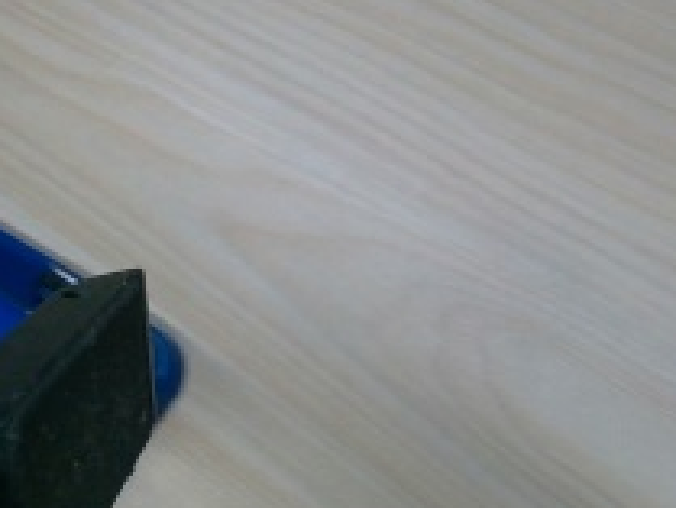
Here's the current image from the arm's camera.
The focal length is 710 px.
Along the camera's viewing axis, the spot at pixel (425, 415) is 197 millimetres out.
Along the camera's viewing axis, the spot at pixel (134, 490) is 195 millimetres out.
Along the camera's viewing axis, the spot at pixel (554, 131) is 231 millimetres out.
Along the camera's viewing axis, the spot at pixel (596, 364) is 198 millimetres out.
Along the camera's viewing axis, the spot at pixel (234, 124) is 242 millimetres out.
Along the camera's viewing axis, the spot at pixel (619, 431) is 190 millimetres out.
